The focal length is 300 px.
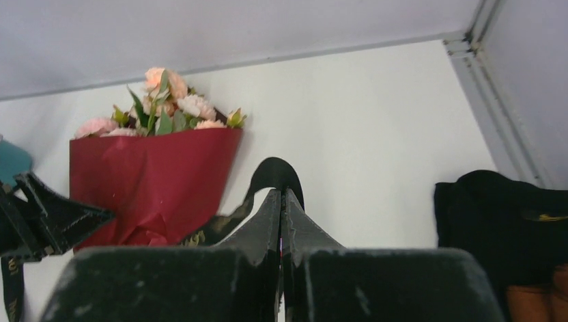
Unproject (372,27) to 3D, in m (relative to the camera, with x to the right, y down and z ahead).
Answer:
(0.167, -0.253, 0.556)

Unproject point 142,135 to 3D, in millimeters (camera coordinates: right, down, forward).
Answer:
(-238, -44, 494)

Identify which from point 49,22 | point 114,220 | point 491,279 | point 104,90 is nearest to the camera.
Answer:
point 491,279

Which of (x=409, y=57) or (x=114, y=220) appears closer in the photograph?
(x=114, y=220)

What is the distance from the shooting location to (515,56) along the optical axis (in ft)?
1.55

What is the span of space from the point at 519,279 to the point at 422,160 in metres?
0.18

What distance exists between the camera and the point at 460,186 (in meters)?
0.35

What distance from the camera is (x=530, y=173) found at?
0.42m

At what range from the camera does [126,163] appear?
40.5 centimetres

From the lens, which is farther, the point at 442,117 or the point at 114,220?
the point at 442,117

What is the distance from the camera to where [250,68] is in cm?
58.4

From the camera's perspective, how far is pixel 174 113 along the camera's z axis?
0.48 metres

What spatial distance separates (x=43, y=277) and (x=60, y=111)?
0.35 metres

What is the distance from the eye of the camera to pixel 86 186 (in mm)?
419

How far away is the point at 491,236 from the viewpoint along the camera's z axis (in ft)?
1.06

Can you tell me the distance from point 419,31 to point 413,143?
0.26 meters

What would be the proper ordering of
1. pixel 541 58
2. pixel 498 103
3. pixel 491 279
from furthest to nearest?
pixel 498 103
pixel 541 58
pixel 491 279

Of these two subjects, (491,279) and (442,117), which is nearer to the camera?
(491,279)

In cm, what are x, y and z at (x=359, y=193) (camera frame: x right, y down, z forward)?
(10.6, 4.6, 41.4)

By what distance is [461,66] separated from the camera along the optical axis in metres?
0.53

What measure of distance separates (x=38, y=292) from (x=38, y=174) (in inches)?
8.82

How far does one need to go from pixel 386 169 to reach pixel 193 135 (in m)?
0.28

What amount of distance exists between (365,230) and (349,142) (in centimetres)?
14.1
